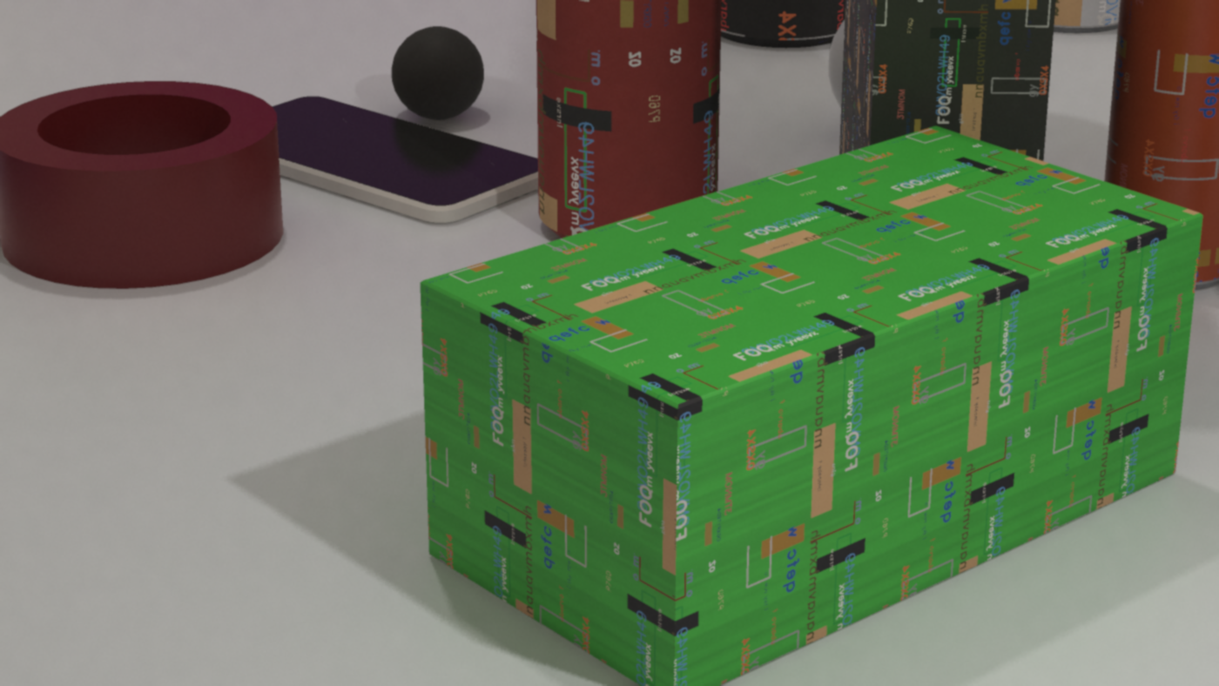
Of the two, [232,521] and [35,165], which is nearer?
[232,521]

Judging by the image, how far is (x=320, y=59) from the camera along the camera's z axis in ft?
3.937

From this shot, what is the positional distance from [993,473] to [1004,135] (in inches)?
6.66

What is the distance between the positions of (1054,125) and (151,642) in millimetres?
570

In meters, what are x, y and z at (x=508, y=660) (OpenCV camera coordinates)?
(-0.028, 0.089, 0.675)

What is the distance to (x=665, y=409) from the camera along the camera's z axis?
0.620m

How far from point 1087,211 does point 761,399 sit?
0.535ft

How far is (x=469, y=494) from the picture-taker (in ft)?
2.307

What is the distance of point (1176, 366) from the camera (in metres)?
0.761

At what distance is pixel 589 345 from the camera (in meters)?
0.651

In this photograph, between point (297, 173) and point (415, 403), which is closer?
point (415, 403)

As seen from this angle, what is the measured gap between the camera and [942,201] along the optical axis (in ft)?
2.471

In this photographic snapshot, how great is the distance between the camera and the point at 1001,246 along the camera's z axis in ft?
2.354

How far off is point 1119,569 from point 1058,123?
425 millimetres

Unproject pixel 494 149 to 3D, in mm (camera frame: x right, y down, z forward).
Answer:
(-50, -85, 1050)

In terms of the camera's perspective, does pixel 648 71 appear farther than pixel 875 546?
Yes

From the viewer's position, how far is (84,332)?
88.7 centimetres
